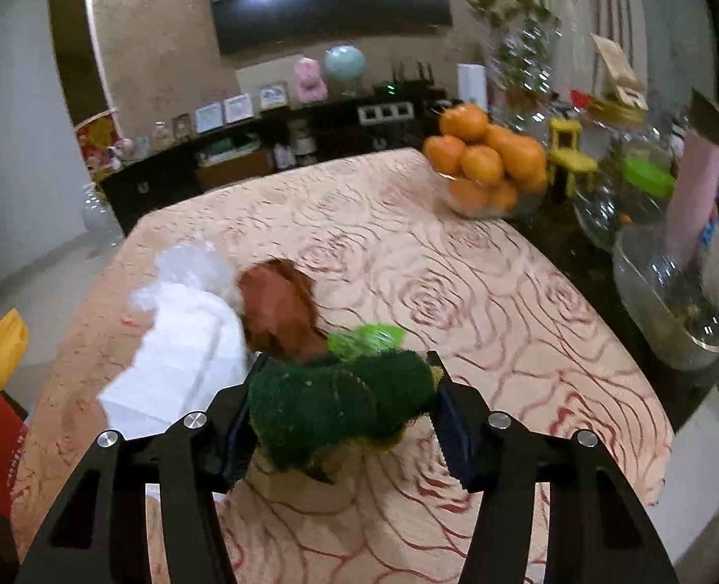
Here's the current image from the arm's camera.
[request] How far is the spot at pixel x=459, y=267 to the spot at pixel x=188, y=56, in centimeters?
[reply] roughly 179.9 cm
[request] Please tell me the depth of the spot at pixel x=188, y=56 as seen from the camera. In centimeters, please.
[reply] roughly 115.1 cm
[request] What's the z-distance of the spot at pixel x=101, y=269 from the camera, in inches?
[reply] roughly 50.9 in
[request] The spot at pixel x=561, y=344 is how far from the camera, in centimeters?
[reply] roughly 22.4 cm
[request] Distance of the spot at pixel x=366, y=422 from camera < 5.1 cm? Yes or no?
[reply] no
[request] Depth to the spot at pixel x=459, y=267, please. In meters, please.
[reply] roughly 0.317 m
